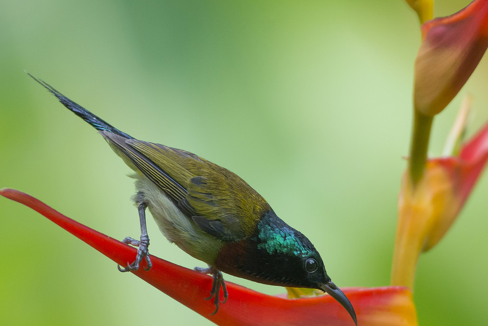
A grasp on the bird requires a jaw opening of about 0.032 meters.
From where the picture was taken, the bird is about 0.170 meters away.
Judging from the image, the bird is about 0.101 meters long.
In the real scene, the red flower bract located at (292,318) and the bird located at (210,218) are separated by 0.032 meters, point to point.
